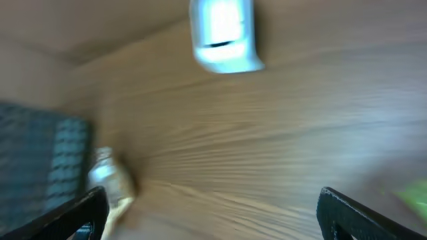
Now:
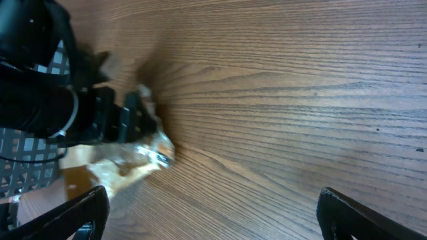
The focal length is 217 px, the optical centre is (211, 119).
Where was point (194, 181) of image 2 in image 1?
[166, 206]
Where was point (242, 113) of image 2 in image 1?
[188, 153]
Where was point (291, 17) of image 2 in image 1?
[206, 91]
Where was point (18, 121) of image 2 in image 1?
moved
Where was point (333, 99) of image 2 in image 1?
[232, 136]
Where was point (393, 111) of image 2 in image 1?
[259, 138]
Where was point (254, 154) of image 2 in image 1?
[198, 179]
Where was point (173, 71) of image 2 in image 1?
[147, 132]
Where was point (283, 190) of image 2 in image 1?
[216, 199]
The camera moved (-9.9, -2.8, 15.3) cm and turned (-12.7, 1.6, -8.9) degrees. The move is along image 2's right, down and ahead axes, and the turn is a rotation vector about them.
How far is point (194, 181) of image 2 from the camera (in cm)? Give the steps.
In image 1: (166, 206)
Lens distortion: small
With the camera's turn undone = (166, 206) rotated by (12.7, -1.6, 8.9) degrees = (154, 147)
Shift in x = 154 - 194 = -40 px
Pixels from centre = 154 - 211 = -57 px
Depth = (focal length × move right - pixels from centre × move ahead) / shift = (217 × (-9.9) - (-57) × 15.3) / (-40) = (-2148.3 - (-872.1)) / (-40) = -1276.2 / (-40) = 31.9 cm
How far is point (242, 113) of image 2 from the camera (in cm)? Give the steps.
In image 1: (188, 153)
Lens distortion: small
With the camera's turn undone = (188, 153) rotated by (12.7, -1.6, 8.9) degrees = (181, 100)
Shift in x = 181 - 242 = -61 px
Pixels from centre = 181 - 211 = -30 px
Depth = (focal length × move right - pixels from centre × move ahead) / shift = (217 × (-9.9) - (-30) × 15.3) / (-61) = (-2148.3 - (-459)) / (-61) = -1689.3 / (-61) = 27.7 cm
